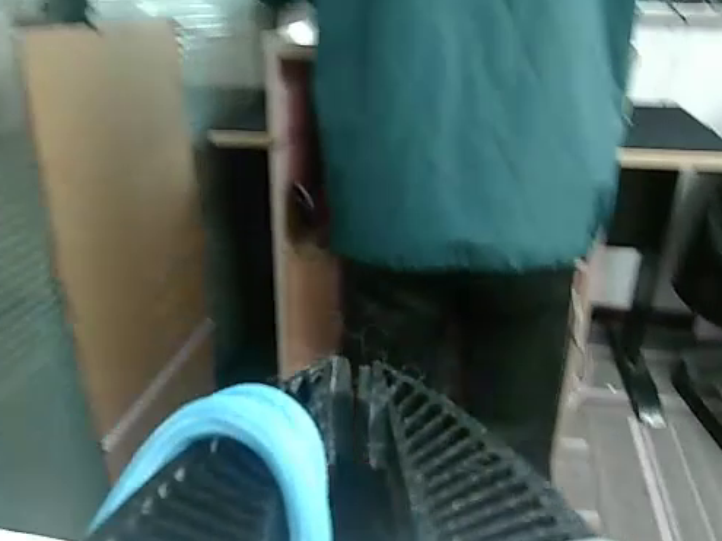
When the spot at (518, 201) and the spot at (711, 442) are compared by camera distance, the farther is the spot at (711, 442).
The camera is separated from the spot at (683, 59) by 193.9 cm.
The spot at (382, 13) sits 74.0 cm from the camera.
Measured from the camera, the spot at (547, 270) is 84.7 cm away.
